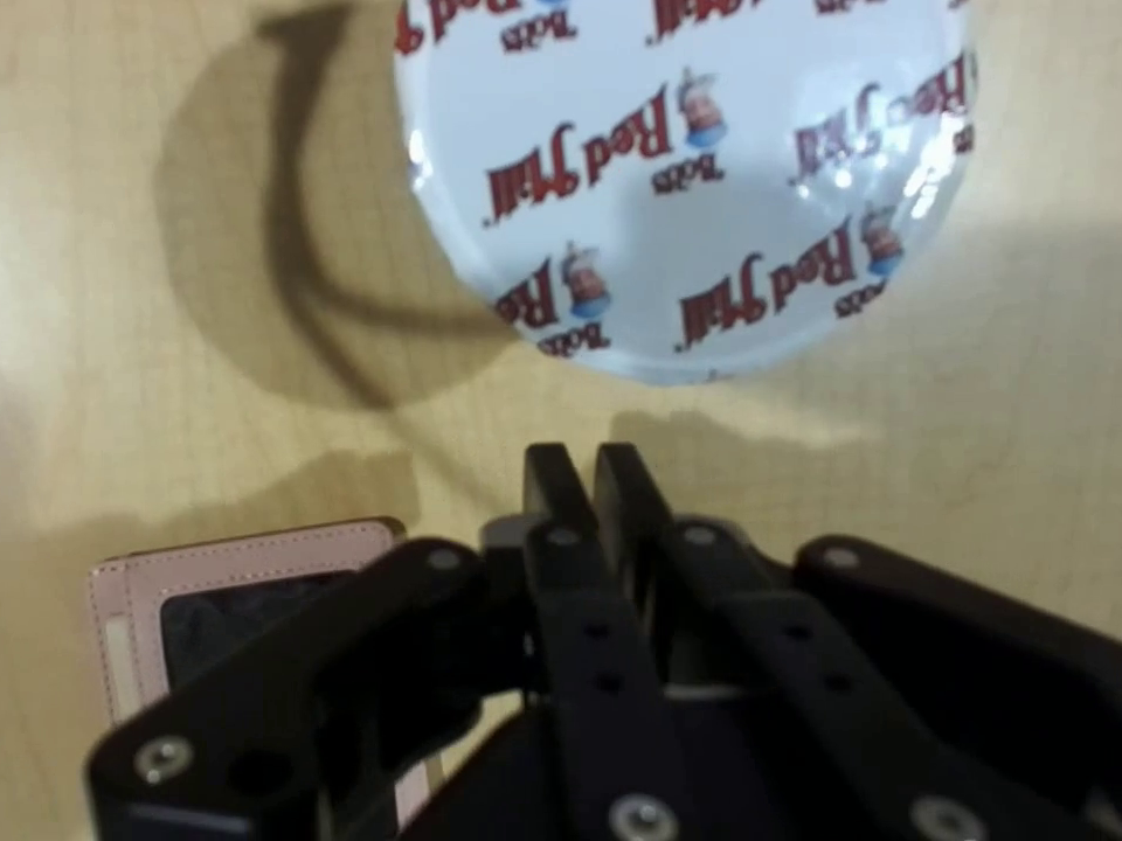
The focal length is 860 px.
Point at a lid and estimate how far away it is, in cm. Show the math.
Location: (688, 155)
Opposite edges: (415, 192), (953, 192)
Size in the image = 953 − 415 = 538 px
Actual size ≈ 8.7 cm
Distance = focal length × actual size ÷ size in the image = 860 × 8.7 ÷ 538 = 13.9 cm
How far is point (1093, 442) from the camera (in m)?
0.24
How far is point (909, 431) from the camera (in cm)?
23.5
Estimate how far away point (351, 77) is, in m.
0.21
